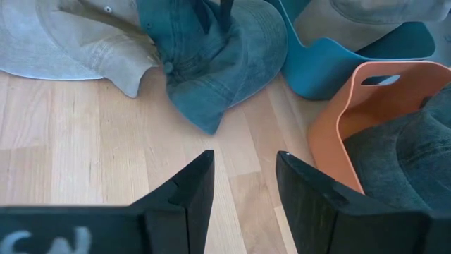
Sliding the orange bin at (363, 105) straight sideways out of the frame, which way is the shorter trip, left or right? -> right
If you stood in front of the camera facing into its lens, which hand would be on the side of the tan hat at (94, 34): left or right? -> right
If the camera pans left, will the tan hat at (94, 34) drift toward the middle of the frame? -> yes
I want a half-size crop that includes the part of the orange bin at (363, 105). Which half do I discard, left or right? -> left
